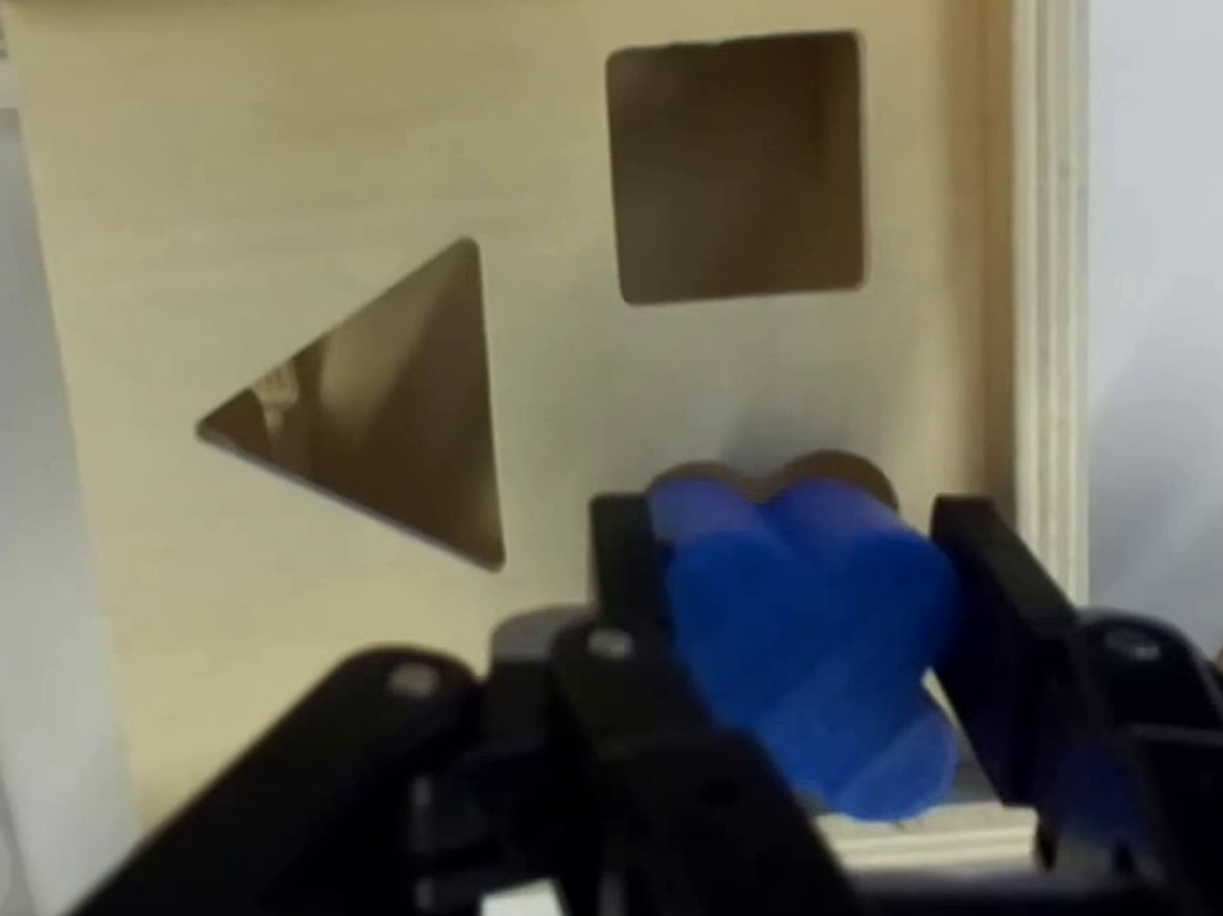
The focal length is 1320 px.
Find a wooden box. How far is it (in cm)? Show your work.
Pixel: (558, 163)
Edges: (66, 368), (1083, 158)
Size in the image = √((1083 - 66)² + (368 - 158)²) = 1038 px
Actual size ≈ 13.9 cm
Distance = focal length × actual size / size in the image = 1320 × 13.9 / 1038 = 17.7 cm
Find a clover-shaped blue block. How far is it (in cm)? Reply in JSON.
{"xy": [814, 608], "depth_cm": 15.8}
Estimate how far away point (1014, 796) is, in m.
0.139
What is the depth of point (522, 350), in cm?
18.3
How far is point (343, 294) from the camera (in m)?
0.180
